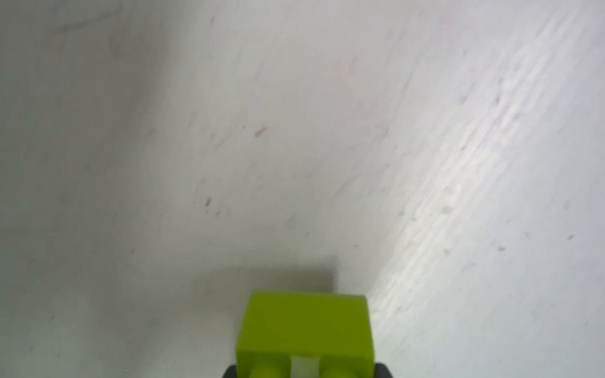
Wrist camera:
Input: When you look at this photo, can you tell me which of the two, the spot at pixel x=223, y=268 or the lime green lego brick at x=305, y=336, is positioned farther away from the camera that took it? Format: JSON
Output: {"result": "spot at pixel x=223, y=268"}
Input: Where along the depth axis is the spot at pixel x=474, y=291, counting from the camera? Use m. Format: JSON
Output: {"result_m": 0.105}
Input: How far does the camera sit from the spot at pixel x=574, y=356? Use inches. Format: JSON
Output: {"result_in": 4.3}
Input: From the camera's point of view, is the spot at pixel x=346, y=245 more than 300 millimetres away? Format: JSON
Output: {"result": false}
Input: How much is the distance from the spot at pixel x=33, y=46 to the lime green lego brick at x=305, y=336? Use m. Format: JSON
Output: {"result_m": 0.099}
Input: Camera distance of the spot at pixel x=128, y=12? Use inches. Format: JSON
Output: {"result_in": 3.5}
